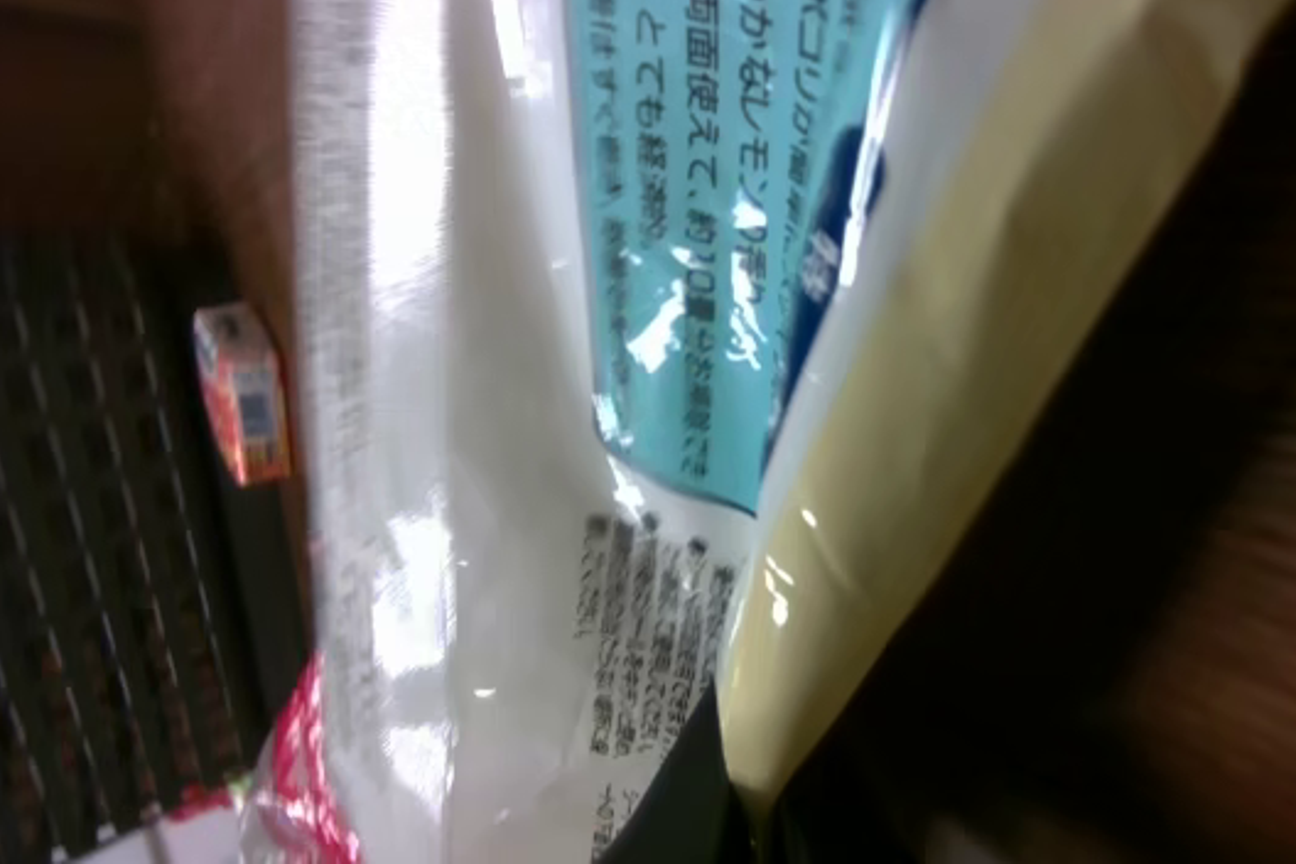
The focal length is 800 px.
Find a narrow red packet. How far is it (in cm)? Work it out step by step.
Position in the image: (236, 359)
Edge pixels: (225, 304), (261, 482)
Apparent size = sqrt((261 - 225)**2 + (482 - 304)**2) = 182 px
True size ~ 8.7 cm
Distance from the camera = focal length * true size / apparent size = 800 * 8.7 / 182 = 38.2 cm
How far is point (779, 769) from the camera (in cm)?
7.1
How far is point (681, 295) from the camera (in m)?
0.086
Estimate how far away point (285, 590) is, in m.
0.492
